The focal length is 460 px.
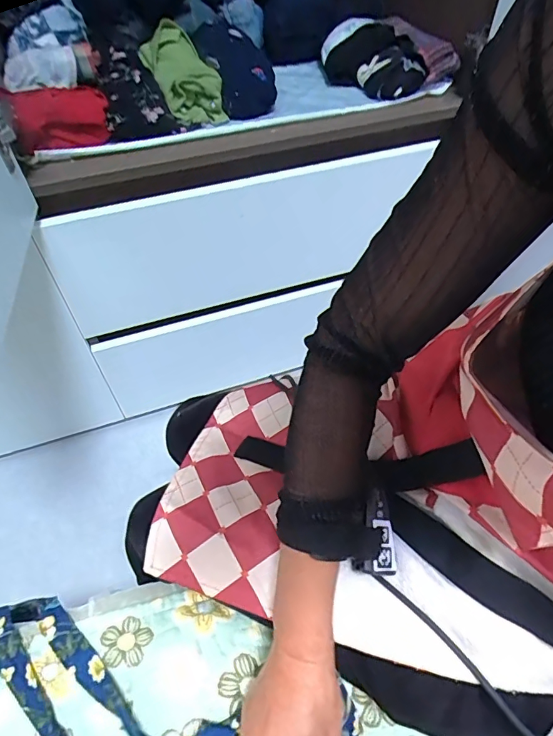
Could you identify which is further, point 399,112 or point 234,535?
point 399,112

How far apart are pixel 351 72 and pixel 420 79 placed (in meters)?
0.117

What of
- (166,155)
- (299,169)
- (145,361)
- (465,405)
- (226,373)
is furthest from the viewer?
(226,373)

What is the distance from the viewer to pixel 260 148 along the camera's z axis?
733 millimetres

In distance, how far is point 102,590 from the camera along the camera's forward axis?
884mm

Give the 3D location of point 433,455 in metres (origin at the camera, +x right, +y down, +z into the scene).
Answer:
(0.136, 0.075, 0.397)

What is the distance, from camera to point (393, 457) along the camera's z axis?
1.501 ft

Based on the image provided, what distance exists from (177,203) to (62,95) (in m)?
0.215

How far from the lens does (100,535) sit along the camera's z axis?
94.2cm

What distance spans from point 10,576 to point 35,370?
1.281 ft

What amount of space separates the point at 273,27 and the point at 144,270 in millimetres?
492

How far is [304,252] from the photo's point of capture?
3.210 ft

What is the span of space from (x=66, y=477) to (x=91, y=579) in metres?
0.230

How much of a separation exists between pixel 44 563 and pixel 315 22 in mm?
1139

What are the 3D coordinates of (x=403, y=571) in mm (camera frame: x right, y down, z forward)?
(100, 161, 365)

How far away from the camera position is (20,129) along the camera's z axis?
2.018 feet

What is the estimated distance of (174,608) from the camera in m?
0.442

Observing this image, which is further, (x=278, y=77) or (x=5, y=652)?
(x=278, y=77)

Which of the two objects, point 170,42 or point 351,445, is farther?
point 170,42

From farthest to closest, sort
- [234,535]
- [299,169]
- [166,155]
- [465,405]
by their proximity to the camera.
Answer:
1. [299,169]
2. [166,155]
3. [234,535]
4. [465,405]

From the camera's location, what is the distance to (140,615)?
1.436ft

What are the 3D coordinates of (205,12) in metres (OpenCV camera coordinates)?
(-0.128, -0.639, 0.828)

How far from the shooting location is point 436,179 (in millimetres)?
247
